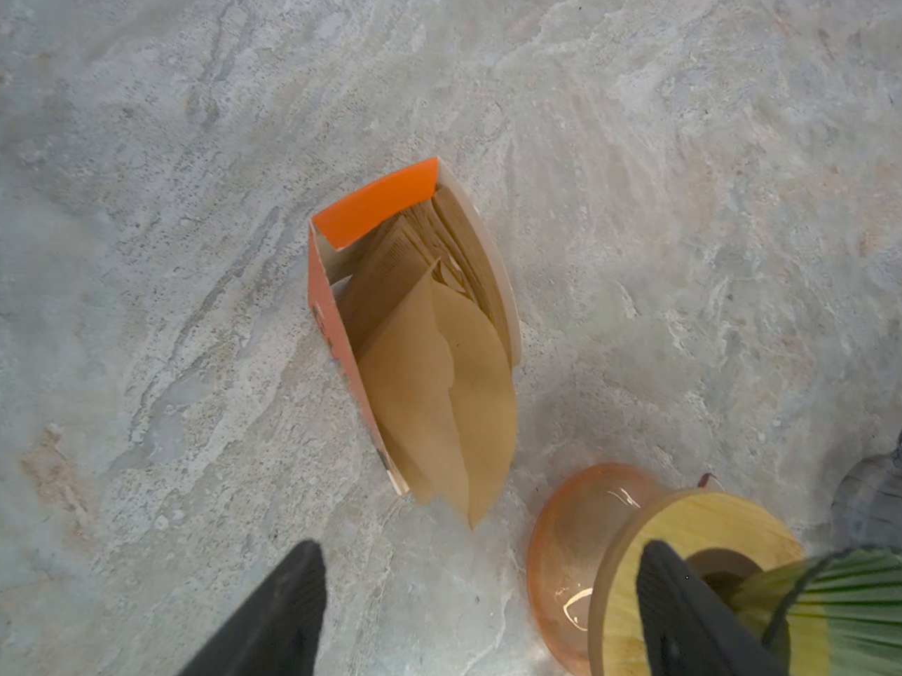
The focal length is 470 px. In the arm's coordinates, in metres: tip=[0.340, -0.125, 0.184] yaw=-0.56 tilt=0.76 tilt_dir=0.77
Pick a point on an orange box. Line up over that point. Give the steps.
Orange box: pixel (369, 206)
Where the gripper would land: (415, 482)
Offset right in the image ≈ -0.028 m
Offset up in the image ≈ 0.098 m
Image right, in the arm's axes = (cos(yaw), sin(yaw)) = (cos(-0.56), sin(-0.56)) = (0.847, -0.531)
Image up, in the arm's axes = (-sin(yaw), cos(yaw)) = (0.531, 0.847)
Move = offset right × image right + offset up × image up = -0.028 × (0.847, -0.531) + 0.098 × (0.531, 0.847) = (0.028, 0.098) m
Target = tip + move = (0.340, -0.125) + (0.028, 0.098) = (0.368, -0.027) m
Distance to move = √(0.028² + 0.098²) = 0.102 m
Already lined up (within 0.02 m)? 0.102 ≥ 0.02, so no
